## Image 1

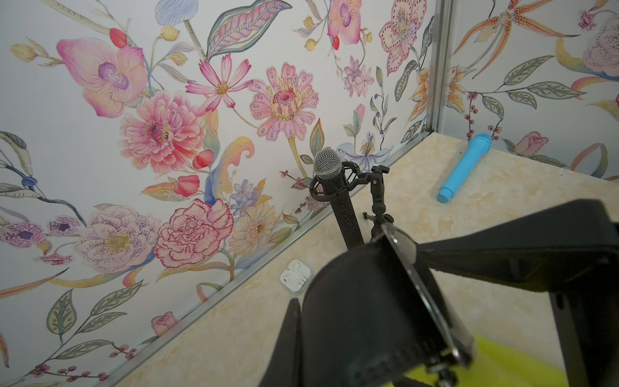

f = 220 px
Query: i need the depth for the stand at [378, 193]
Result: ~13.6 in.
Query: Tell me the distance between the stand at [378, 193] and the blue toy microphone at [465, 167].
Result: ~13.0 in.
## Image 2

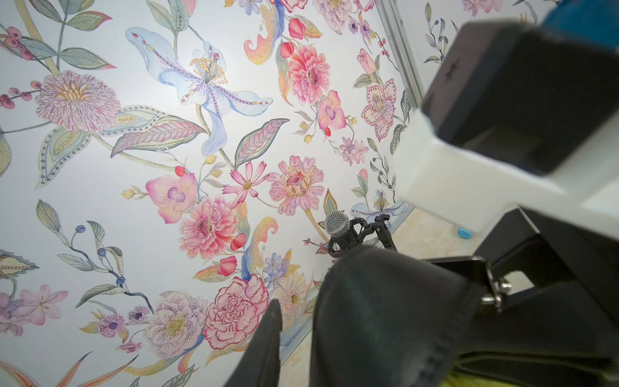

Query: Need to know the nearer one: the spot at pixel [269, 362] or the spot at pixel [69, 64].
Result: The spot at pixel [269, 362].
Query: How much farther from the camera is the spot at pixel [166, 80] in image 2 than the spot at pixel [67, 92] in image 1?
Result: 5.5 in.
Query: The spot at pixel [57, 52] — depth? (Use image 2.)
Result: ~13.3 in.
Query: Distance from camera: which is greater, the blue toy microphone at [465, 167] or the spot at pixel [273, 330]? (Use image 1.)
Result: The blue toy microphone at [465, 167].
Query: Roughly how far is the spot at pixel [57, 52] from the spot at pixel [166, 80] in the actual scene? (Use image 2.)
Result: ~5.7 in.
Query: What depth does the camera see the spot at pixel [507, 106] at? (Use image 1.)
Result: ~22.0 in.
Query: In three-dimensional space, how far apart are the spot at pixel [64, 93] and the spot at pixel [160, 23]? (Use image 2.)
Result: ~7.5 in.
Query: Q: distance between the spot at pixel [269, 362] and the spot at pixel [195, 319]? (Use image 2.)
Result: ~18.9 in.
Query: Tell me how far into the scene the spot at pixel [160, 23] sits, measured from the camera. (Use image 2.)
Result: ~15.6 in.
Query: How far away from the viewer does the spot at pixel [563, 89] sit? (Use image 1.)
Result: ~18.4 in.
